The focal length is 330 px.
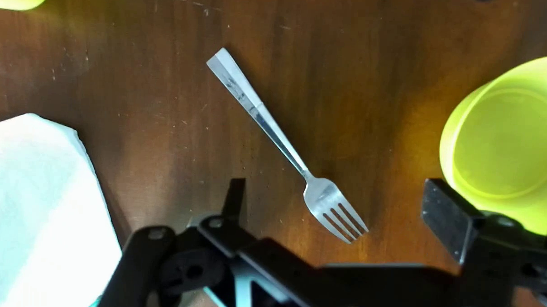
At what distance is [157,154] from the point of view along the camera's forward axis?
10.75 inches

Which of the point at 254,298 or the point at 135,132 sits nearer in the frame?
the point at 254,298

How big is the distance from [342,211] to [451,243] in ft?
0.435

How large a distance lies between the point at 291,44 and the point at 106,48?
0.475 feet

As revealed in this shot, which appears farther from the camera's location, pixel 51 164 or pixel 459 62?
pixel 51 164

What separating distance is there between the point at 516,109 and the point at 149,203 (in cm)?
29.4

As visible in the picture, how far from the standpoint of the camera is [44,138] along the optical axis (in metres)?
0.272

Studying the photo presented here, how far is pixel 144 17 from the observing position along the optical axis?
25.4cm

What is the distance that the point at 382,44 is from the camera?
24.4 centimetres

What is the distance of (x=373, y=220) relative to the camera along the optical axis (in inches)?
10.58

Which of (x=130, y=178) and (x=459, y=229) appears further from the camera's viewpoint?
(x=130, y=178)

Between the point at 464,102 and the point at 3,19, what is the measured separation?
0.353 m

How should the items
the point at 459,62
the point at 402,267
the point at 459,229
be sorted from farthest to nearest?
the point at 459,62, the point at 459,229, the point at 402,267

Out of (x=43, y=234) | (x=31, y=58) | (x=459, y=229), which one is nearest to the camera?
(x=459, y=229)

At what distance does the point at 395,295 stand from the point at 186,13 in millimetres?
239

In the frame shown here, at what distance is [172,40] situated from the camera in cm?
25.5

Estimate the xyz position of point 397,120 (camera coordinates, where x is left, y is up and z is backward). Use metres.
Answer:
(-0.094, 0.026, -0.253)

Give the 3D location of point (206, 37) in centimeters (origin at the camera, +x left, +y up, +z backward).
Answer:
(5.1, 8.9, -25.3)

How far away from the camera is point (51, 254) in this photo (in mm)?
294

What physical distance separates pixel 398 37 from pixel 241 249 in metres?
0.210

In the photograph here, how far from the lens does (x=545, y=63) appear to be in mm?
199

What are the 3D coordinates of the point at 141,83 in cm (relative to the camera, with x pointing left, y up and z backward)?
(10.5, 5.6, -26.3)

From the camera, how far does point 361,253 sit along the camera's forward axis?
275 millimetres
